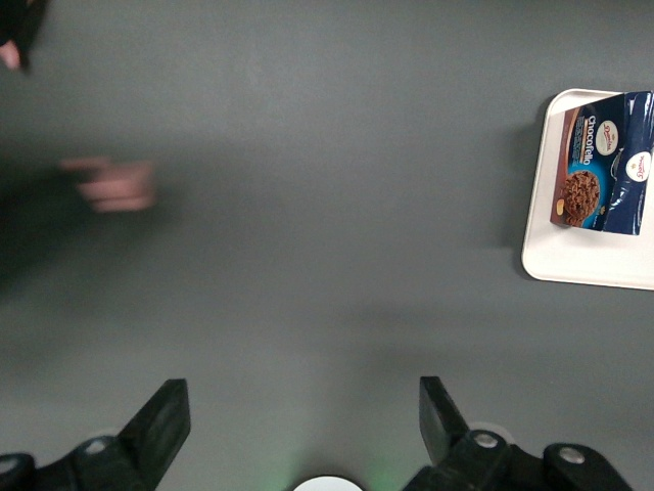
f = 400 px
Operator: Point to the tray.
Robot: 582,261
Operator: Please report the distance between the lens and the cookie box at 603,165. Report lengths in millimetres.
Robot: 427 mm
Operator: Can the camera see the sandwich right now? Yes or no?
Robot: no
